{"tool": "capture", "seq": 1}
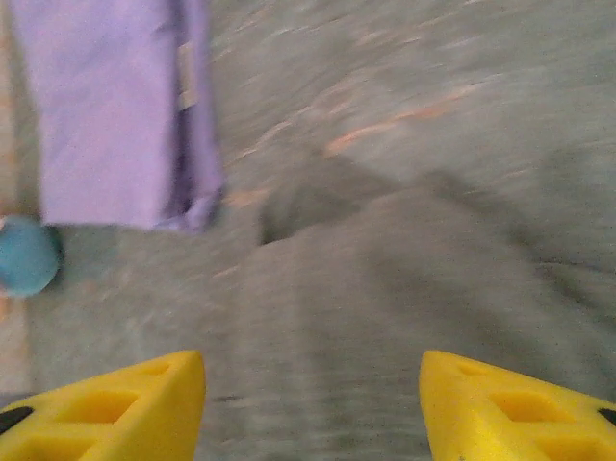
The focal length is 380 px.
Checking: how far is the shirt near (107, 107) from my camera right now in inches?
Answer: Estimated at 11.5 in.
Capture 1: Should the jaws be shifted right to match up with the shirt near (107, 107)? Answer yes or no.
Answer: no
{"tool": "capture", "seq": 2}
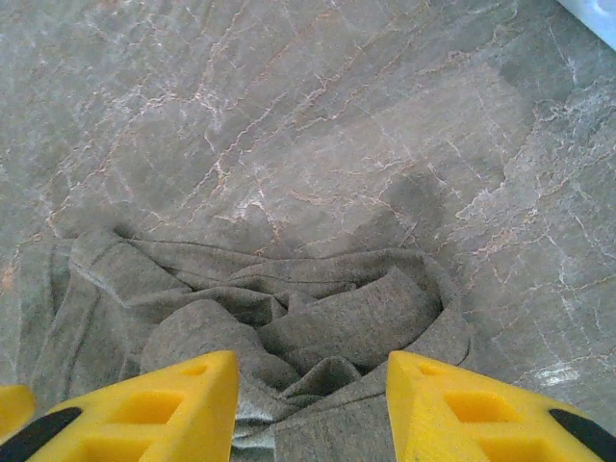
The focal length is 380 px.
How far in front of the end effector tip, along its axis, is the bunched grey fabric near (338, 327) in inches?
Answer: That'd be 3.1 in.
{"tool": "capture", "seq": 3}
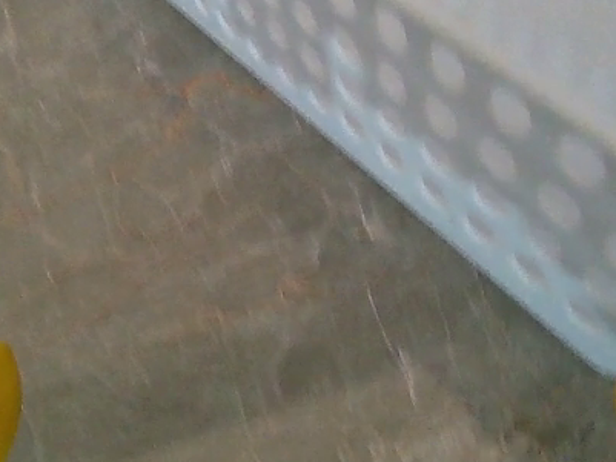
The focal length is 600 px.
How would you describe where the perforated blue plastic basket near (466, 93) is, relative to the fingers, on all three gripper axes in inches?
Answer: The move is 1.1 in to the right, 1.3 in up and 1.4 in forward.
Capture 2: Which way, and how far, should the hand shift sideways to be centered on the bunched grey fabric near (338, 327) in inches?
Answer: Close to 0.5 in to the right.
